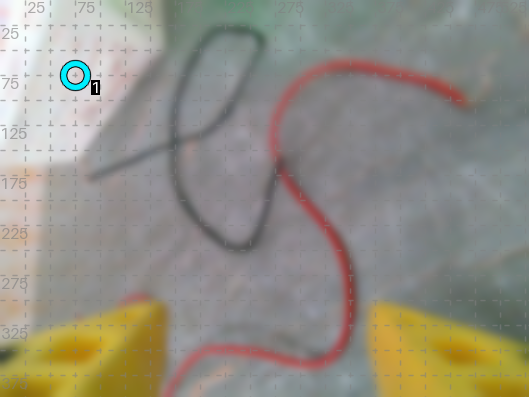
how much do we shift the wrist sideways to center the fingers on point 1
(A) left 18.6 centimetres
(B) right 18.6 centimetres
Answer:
(A) left 18.6 centimetres
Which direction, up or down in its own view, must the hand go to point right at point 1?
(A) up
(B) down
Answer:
(A) up
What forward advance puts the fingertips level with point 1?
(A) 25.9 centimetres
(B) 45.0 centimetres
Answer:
(A) 25.9 centimetres
